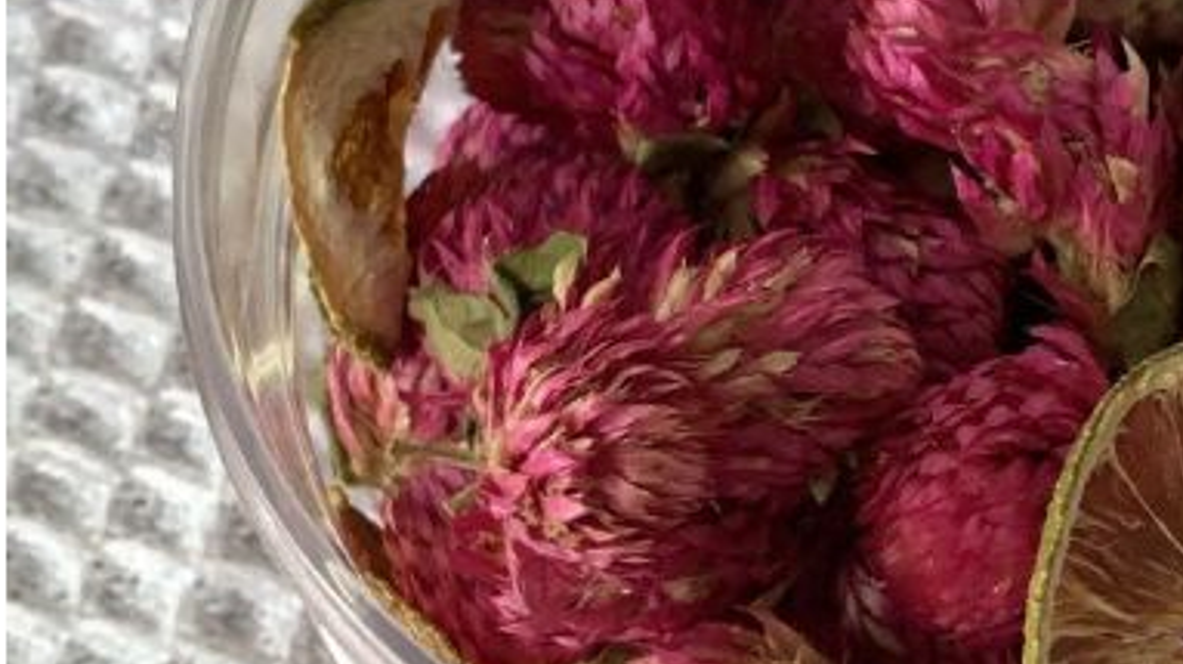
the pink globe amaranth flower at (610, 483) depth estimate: 27.6 cm
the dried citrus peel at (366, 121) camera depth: 29.9 cm
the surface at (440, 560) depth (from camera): 29.1 cm
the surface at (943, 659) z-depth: 28.8 cm
